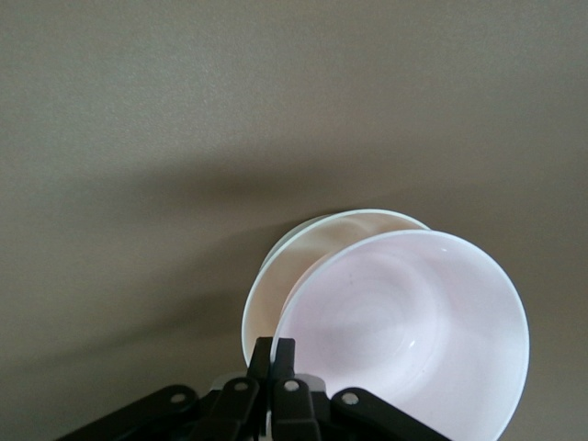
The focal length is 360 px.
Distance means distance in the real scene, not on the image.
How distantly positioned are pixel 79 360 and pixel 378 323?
0.548ft

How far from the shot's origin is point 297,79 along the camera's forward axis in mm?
183

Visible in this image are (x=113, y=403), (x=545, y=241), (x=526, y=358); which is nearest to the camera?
(x=526, y=358)

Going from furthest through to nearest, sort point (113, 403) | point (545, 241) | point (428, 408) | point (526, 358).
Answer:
point (545, 241), point (113, 403), point (428, 408), point (526, 358)

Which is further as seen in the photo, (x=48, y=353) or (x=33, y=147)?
(x=48, y=353)

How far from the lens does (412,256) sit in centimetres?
18.3

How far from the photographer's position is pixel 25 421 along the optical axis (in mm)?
197

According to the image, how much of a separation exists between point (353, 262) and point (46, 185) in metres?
0.157

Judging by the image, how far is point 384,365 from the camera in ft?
0.663

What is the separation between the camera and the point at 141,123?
173 millimetres

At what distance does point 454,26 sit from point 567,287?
0.195 metres

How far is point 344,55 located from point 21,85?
0.153 meters

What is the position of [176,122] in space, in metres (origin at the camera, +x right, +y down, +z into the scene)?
(-0.059, -0.050, 0.176)

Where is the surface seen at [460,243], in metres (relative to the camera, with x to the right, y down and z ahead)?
(0.068, 0.008, 0.148)

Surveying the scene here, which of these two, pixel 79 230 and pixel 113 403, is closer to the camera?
pixel 79 230

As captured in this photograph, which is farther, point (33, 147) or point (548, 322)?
point (548, 322)

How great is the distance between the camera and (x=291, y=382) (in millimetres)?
119

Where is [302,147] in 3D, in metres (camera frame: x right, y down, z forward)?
(0.003, -0.041, 0.192)

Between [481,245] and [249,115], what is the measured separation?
0.552ft

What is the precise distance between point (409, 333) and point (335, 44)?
16.1 centimetres

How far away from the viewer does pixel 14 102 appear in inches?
6.27

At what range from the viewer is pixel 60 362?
0.192 metres

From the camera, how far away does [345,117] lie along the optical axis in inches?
7.60
